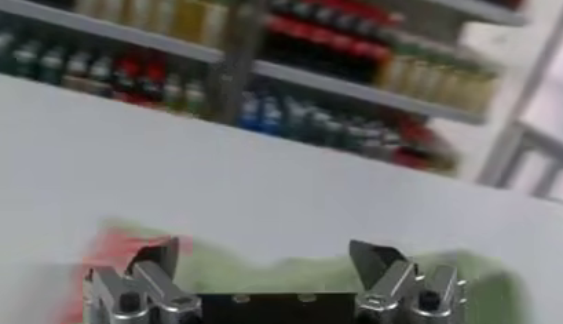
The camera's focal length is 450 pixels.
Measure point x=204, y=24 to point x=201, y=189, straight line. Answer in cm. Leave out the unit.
99.3
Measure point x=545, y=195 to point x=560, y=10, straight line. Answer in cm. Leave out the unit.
150.9
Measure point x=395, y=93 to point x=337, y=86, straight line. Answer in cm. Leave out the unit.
21.8
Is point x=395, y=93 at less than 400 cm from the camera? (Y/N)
Y
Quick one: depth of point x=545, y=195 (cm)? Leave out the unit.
269.6
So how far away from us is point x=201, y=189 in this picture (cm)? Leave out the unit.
43.9
